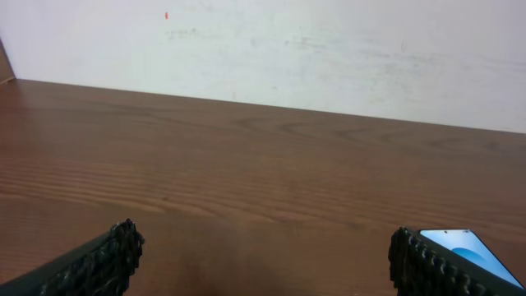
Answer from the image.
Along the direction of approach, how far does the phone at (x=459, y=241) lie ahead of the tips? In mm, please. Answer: 164 millimetres
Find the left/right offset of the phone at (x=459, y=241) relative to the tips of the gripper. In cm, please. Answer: right 23.1 centimetres
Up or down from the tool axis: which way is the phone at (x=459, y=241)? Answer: down
